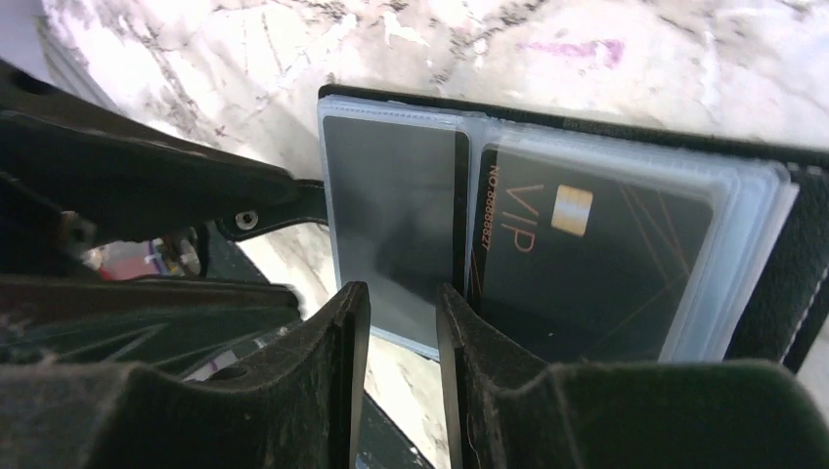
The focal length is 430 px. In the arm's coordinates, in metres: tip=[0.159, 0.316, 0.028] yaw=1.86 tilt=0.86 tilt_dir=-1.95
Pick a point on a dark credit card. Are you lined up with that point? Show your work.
Dark credit card: at (589, 239)
Going straight down, the gripper lands at: (418, 282)
Gap right in the picture ≈ 0.059 m
Gap up in the picture ≈ 0.033 m
Picture right, in the arm's axes = (cos(yaw), sin(yaw)) = (cos(1.86), sin(1.86)) = (-0.285, 0.958)
Picture up, in the arm's axes = (-sin(yaw), cos(yaw)) = (-0.958, -0.285)
Move = gap right * picture right + gap up * picture up = 0.059 * (-0.285, 0.958) + 0.033 * (-0.958, -0.285) = (-0.048, 0.047) m
New position = tip + move = (0.159, 0.316) + (-0.048, 0.047) = (0.111, 0.363) m
Distance to move = sqrt((-0.048)^2 + 0.047^2) = 0.067 m
Lined up (within 0.02 m)? 0.067 >= 0.02, so no
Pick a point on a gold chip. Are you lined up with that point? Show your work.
Gold chip: at (574, 199)
Going straight down, the gripper lands at: (418, 282)
Gap right in the picture ≈ 0.054 m
Gap up in the picture ≈ 0.042 m
Picture right, in the arm's axes = (cos(yaw), sin(yaw)) = (cos(1.86), sin(1.86)) = (-0.285, 0.958)
Picture up, in the arm's axes = (-sin(yaw), cos(yaw)) = (-0.958, -0.285)
Move = gap right * picture right + gap up * picture up = 0.054 * (-0.285, 0.958) + 0.042 * (-0.958, -0.285) = (-0.056, 0.040) m
New position = tip + move = (0.159, 0.316) + (-0.056, 0.040) = (0.103, 0.356) m
Distance to move = sqrt((-0.056)^2 + 0.040^2) = 0.069 m
Lined up (within 0.02 m)? 0.069 >= 0.02, so no
